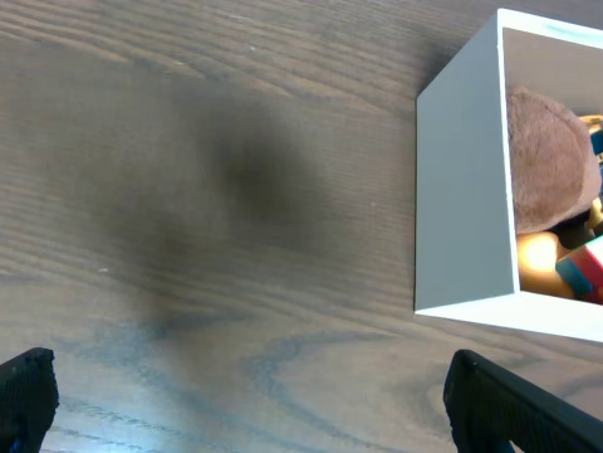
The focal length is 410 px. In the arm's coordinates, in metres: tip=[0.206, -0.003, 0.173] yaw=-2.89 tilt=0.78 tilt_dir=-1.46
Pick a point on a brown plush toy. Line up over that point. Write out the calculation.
Brown plush toy: pixel (557, 178)
Going straight down, the gripper lands at: (205, 362)
Error right in the image ≈ 0.212 m
Error up in the image ≈ 0.113 m
Image right, in the arm's axes = (cos(yaw), sin(yaw)) = (cos(-2.89), sin(-2.89)) = (-0.969, -0.249)
Image up, in the arm's axes = (-sin(yaw), cos(yaw)) = (0.249, -0.969)
Move = error right · image right + error up · image up = 0.212 · (-0.969, -0.249) + 0.113 · (0.249, -0.969) = (-0.177, -0.162) m
Target = tip + move = (0.206, -0.003) + (-0.177, -0.162) = (0.029, -0.165) m
Length of the move = √((-0.177)² + (-0.162)²) = 0.240 m
Lined up to begin with (within 0.02 m)? 0.240 ≥ 0.02, so no
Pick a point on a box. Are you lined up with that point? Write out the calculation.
Box: pixel (578, 63)
Going straight down, the gripper lands at: (205, 362)
Error right in the image ≈ 0.250 m
Error up in the image ≈ 0.204 m
Image right, in the arm's axes = (cos(yaw), sin(yaw)) = (cos(-2.89), sin(-2.89)) = (-0.969, -0.249)
Image up, in the arm's axes = (-sin(yaw), cos(yaw)) = (0.249, -0.969)
Move = error right · image right + error up · image up = 0.250 · (-0.969, -0.249) + 0.204 · (0.249, -0.969) = (-0.191, -0.260) m
Target = tip + move = (0.206, -0.003) + (-0.191, -0.260) = (0.015, -0.263) m
Length of the move = √((-0.191)² + (-0.260)²) = 0.323 m
Lined up (within 0.02 m)? 0.323 ≥ 0.02, so no
